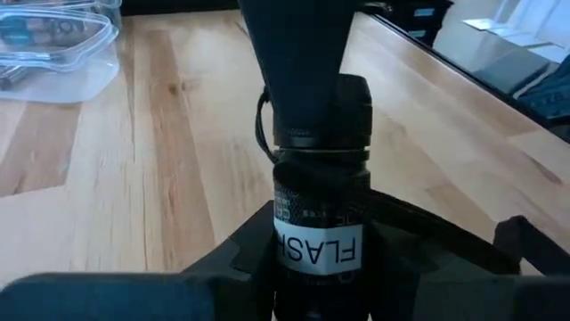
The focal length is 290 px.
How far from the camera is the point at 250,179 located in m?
0.208

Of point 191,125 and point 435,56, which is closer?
point 191,125

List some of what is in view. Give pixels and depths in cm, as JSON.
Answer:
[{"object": "black flashlight", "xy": [319, 192], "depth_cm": 7.2}, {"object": "white label", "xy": [317, 248], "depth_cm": 7.3}]

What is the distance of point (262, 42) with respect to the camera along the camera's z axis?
6.2 centimetres

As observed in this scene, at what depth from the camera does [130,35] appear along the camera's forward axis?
1.208ft

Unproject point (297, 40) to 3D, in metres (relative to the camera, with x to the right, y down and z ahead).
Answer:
(0.002, -0.026, 0.061)

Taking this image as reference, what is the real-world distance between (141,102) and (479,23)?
3.131 m

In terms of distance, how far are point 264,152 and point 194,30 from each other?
0.871ft

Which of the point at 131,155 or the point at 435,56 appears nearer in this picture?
the point at 131,155

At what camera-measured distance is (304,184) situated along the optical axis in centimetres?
7.2

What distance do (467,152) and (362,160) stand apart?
0.709 feet

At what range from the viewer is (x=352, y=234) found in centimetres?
7.4

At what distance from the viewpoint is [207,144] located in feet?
0.761

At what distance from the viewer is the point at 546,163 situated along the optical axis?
0.241 meters

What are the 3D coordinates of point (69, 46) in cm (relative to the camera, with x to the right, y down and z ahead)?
(-24.0, -12.8, 31.5)

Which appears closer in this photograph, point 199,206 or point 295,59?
point 295,59

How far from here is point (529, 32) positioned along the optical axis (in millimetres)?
2256
